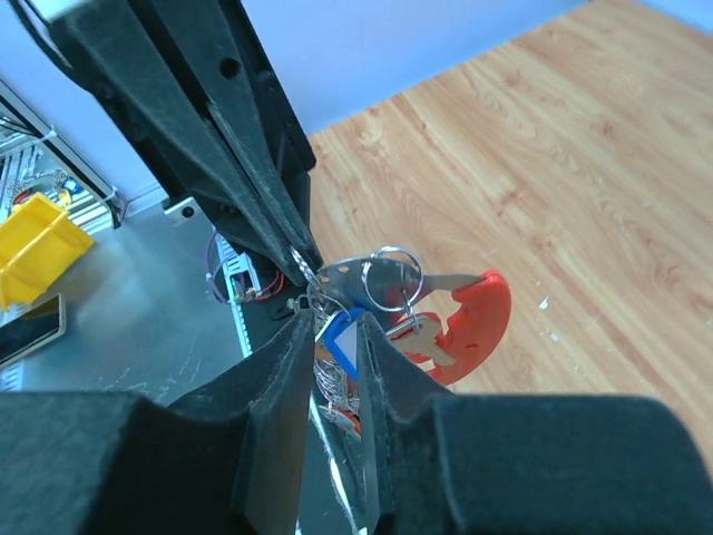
- What's the z-distance of the spot at (97,201) from the camera in cm?
- Estimated at 78.0 cm.
- Any idea how far the spot at (97,201) is from the spot at (160,222) in cm?
- Around 13.5 cm.
- depth from camera for the spot at (160,222)
Answer in cm.
- The spot at (160,222) sits about 75.7 cm away.
- The spot at (138,351) — depth in cm?
- The depth is 60.8 cm.
- Who's farther from the camera here, the spot at (44,70) or the spot at (549,371)?
- That's the spot at (44,70).
- Give me the depth of the spot at (691,151). Answer in cm.
- The camera is 56.2 cm from the spot at (691,151).
- Please estimate how far the spot at (691,151) lies from the spot at (44,70). Answer in cm.
- 90.0 cm
